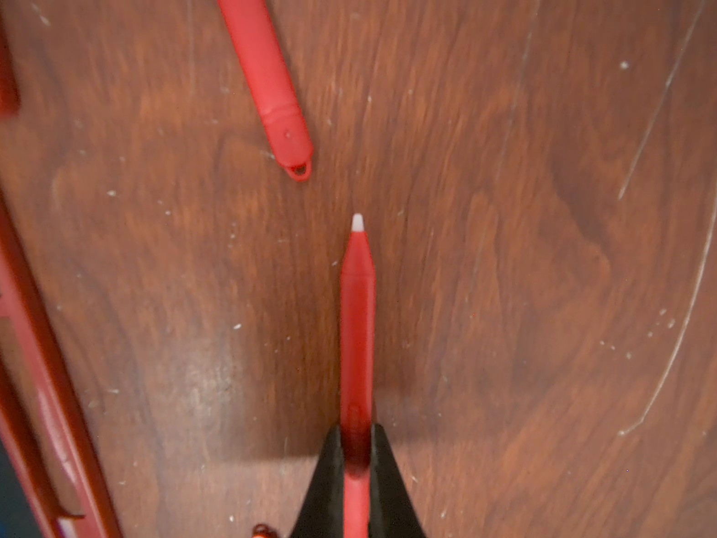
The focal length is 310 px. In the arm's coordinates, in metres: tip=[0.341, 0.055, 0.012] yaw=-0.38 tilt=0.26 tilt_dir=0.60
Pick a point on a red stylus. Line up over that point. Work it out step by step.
Red stylus: pixel (282, 104)
Going straight down, the gripper lands at: (361, 444)
Offset right in the picture ≈ -0.019 m
Offset up in the picture ≈ 0.089 m
Picture right, in the arm's axes = (cos(yaw), sin(yaw)) = (cos(-0.38), sin(-0.38)) = (0.929, -0.371)
Picture up, in the arm's axes = (-sin(yaw), cos(yaw)) = (0.371, 0.929)
Move = offset right × picture right + offset up × picture up = -0.019 × (0.929, -0.371) + 0.089 × (0.371, 0.929) = (0.015, 0.090) m
Goal = tip + move = (0.341, 0.055) + (0.015, 0.090) = (0.356, 0.145) m
Distance to move = √(0.015² + 0.090²) = 0.091 m
Already lined up (within 0.02 m)? 0.091 ≥ 0.02, so no
